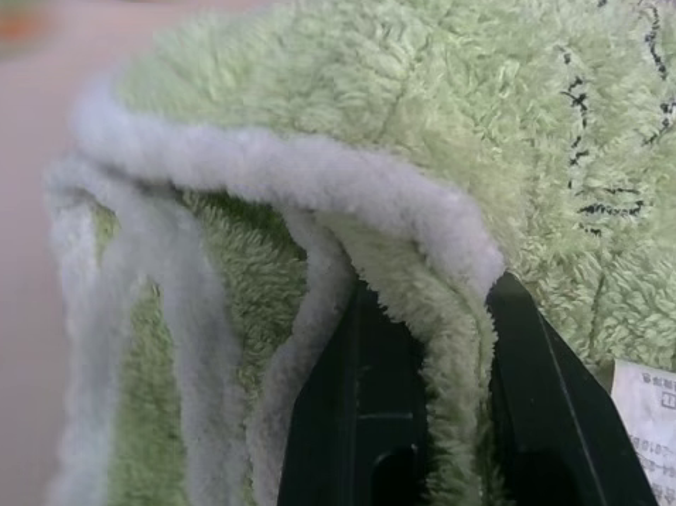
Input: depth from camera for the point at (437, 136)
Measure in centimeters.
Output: 8cm.
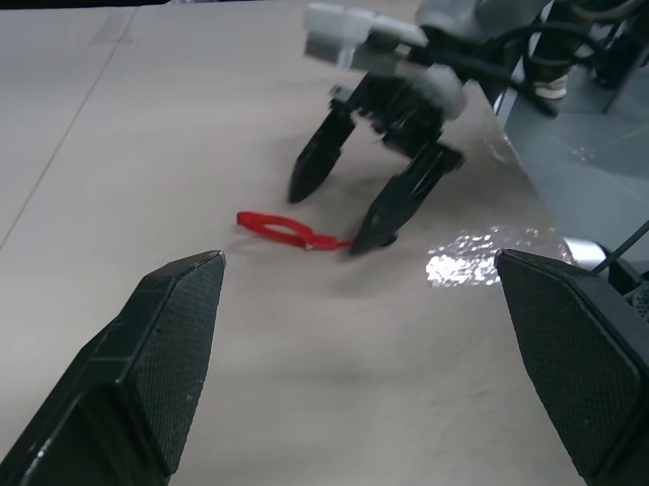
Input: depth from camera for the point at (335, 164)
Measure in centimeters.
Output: 30cm.
